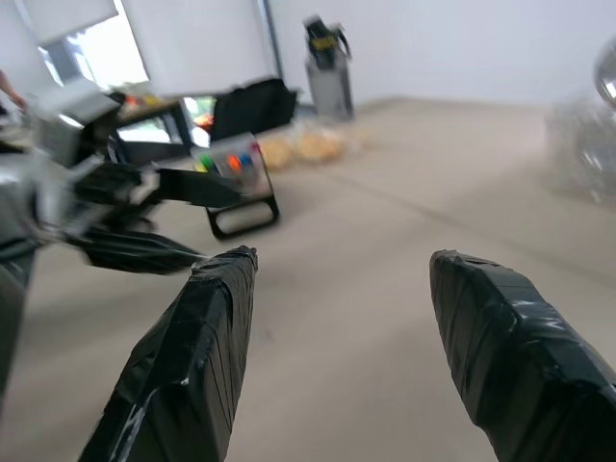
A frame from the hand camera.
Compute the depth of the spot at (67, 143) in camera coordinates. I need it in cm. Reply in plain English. Depth: 24.3 centimeters.
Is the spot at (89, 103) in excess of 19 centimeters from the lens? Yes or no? Yes.
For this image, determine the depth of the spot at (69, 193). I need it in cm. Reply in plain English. About 25.1 centimeters from the camera.
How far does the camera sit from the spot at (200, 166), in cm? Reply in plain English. That's 38.6 centimeters.
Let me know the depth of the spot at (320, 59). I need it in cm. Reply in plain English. Depth: 70.8 centimeters.
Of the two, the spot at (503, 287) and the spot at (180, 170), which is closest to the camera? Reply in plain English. The spot at (503, 287), by the look of it.
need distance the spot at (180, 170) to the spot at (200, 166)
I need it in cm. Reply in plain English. It's about 9.5 centimeters.
